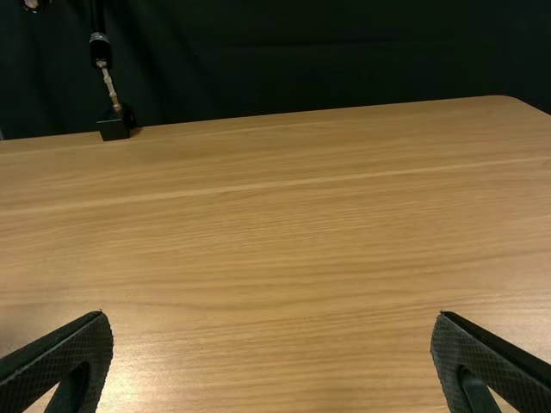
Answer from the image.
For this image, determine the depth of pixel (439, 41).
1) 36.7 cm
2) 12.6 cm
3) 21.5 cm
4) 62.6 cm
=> 4)
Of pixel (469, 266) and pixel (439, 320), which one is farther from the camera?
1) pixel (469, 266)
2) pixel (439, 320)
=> 1)
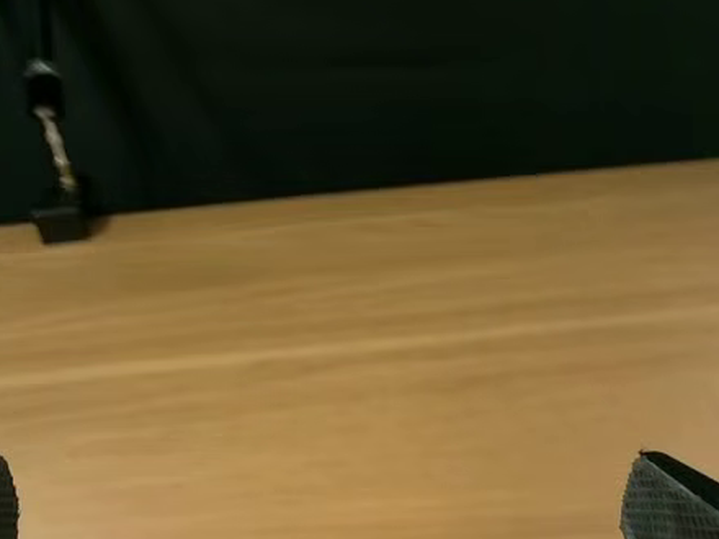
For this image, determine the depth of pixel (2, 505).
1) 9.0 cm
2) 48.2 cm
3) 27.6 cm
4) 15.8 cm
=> 1)
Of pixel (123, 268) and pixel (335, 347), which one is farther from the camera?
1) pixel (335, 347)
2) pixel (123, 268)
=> 2)
